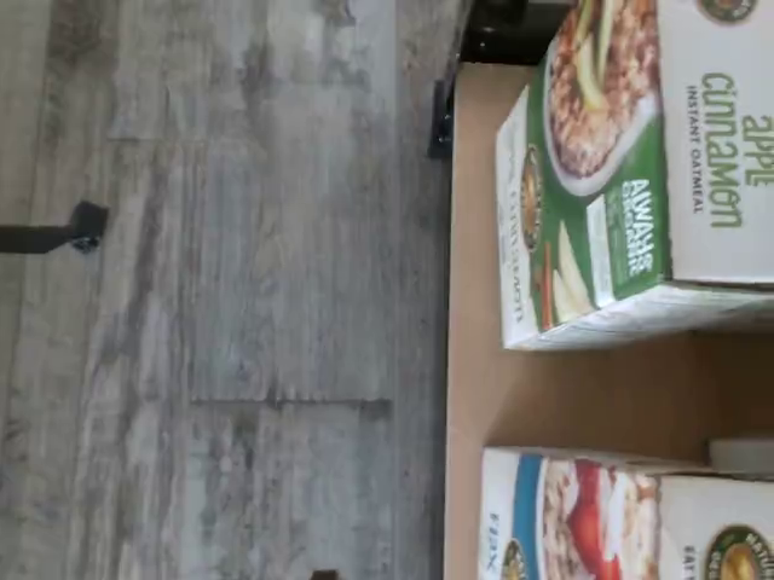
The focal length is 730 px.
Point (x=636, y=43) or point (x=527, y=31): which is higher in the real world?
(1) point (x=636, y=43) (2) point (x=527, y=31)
1
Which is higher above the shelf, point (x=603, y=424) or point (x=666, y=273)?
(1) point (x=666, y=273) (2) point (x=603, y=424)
1
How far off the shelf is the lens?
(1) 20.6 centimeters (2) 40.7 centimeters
2
